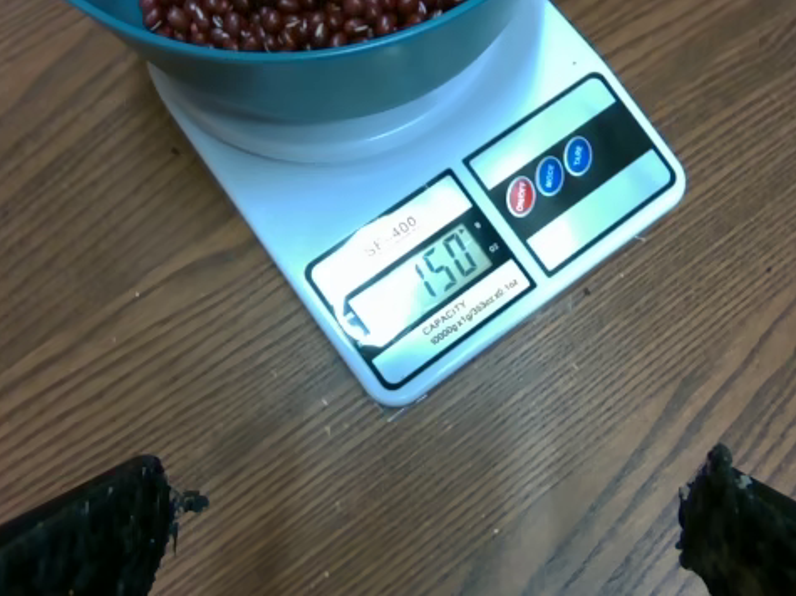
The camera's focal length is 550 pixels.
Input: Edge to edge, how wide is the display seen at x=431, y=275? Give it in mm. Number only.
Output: 21
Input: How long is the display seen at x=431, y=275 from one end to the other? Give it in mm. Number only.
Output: 52
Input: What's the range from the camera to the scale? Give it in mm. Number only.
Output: 206
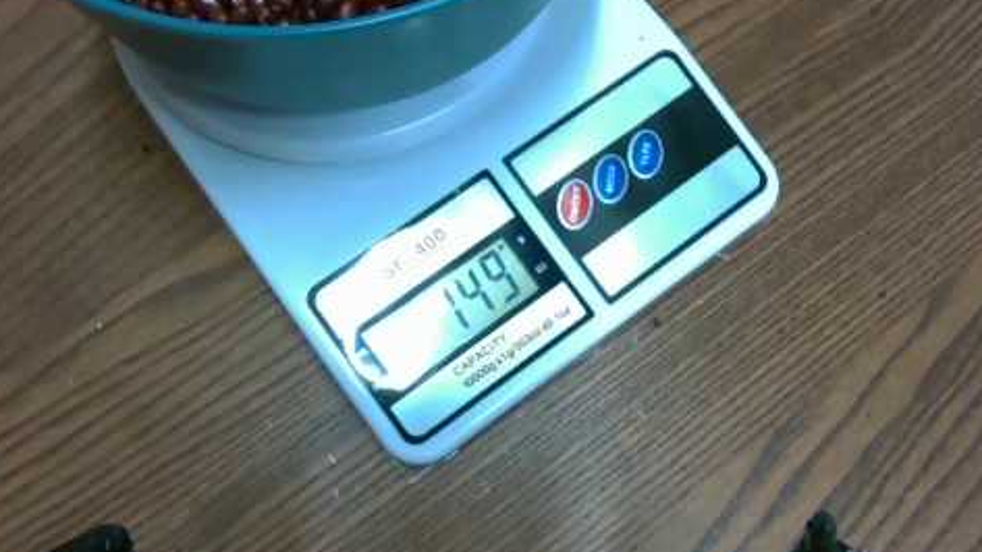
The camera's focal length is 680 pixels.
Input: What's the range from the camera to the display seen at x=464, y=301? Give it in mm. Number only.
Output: 203
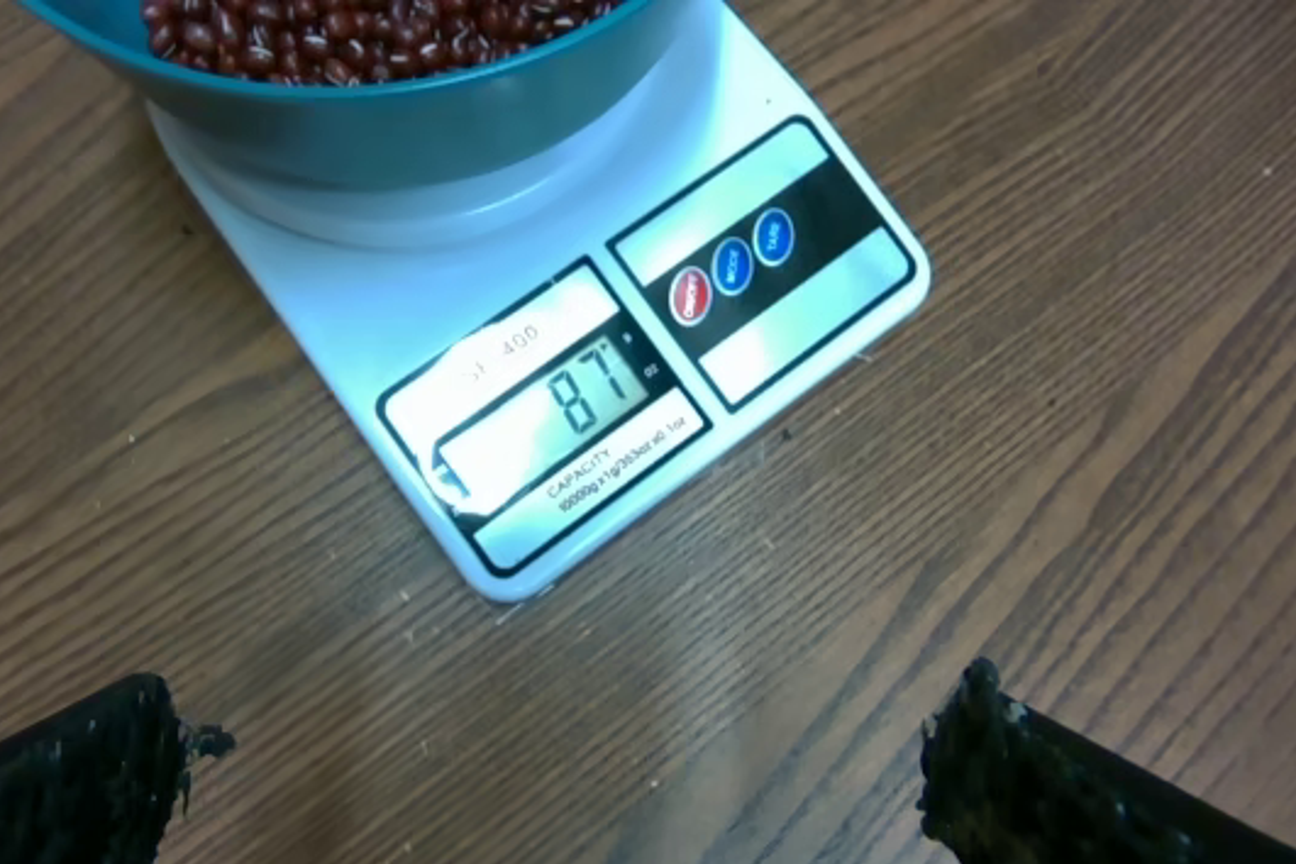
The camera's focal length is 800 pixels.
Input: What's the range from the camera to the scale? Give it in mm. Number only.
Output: 205
